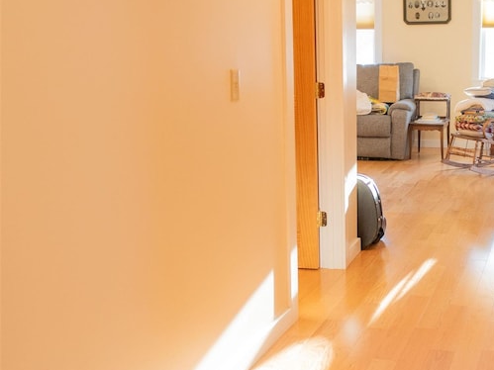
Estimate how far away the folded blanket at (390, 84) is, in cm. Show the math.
Opposite edges: (389, 64), (389, 103)
True span ≈ 43.1 cm
Span in the image = 103 - 64 = 39 px
Focal length ≈ 820 px
Depth = focal length × true span / span in the image = 820 × 43.1 / 39 = 906.2 cm
